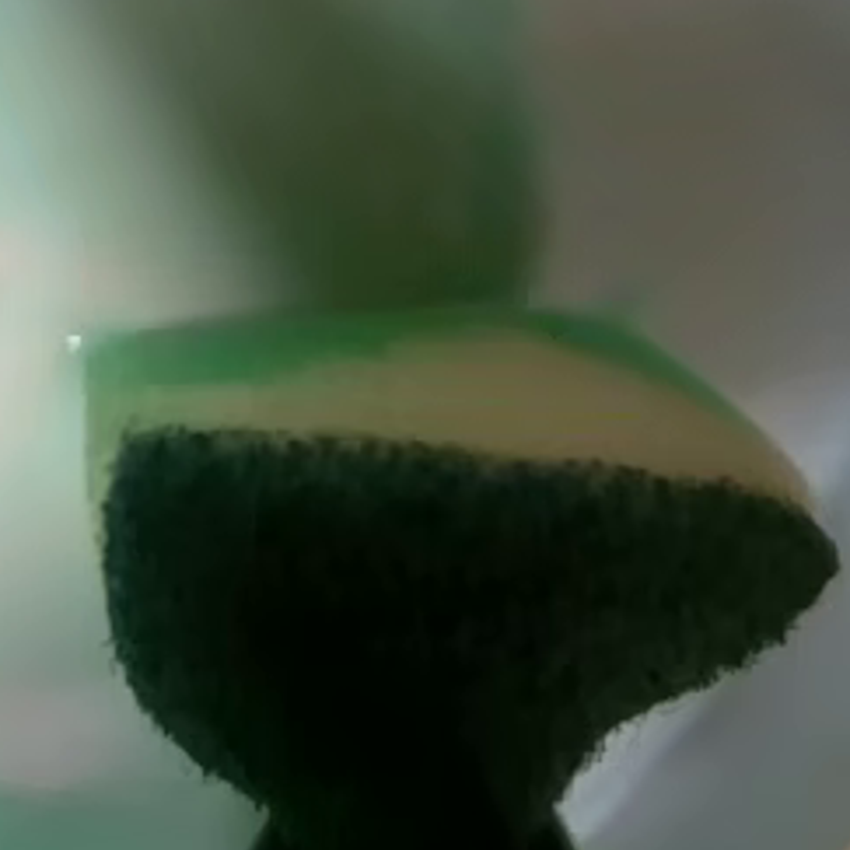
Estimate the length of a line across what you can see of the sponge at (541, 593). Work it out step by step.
Actual size ≈ 4.3 cm
Opposite edges: (111, 616), (827, 578)
Apparent size = √((827 - 111)² + (616 - 578)²) = 717 px
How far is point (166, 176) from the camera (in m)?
0.09
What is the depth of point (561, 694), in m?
0.06
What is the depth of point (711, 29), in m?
0.11
